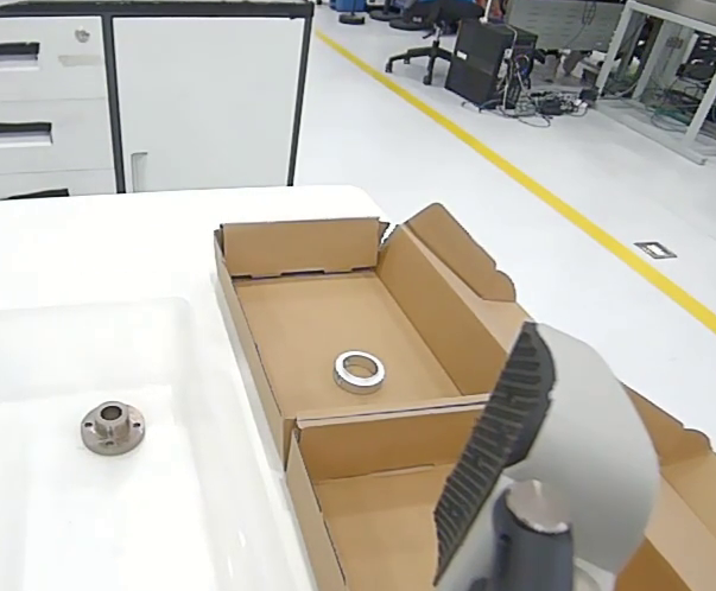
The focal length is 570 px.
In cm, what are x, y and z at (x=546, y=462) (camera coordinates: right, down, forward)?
(2.6, 2.4, 8.6)

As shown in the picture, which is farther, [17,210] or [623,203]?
[623,203]

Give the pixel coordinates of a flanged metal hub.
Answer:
(114, 430)

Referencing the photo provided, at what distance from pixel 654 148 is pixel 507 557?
405.2cm

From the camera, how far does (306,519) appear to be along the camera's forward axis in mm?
409

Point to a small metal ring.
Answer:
(359,372)

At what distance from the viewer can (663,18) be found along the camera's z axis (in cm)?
387.4

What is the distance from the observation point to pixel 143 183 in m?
1.137

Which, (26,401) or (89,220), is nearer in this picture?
(26,401)

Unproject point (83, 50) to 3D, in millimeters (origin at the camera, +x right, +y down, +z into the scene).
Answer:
(-488, -439, 969)

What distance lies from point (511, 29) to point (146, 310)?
3.771 m

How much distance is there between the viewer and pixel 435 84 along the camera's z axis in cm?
419.8

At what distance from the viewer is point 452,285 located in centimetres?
65.7

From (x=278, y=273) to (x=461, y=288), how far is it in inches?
8.54

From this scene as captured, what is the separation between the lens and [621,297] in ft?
7.311

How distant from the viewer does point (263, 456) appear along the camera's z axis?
482 mm

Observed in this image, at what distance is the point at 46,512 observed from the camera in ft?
1.286

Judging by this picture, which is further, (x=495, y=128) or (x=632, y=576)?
(x=495, y=128)

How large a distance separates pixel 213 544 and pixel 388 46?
4.891 m
